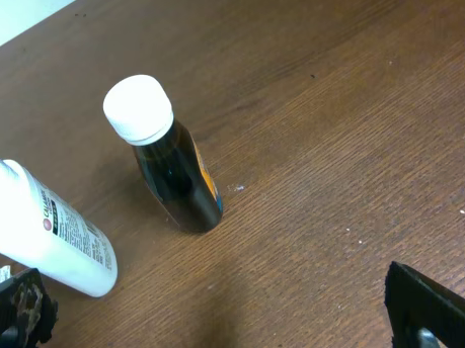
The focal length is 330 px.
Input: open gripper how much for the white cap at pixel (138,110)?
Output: About 2.9 cm
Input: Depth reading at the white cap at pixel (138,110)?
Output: About 15.0 cm
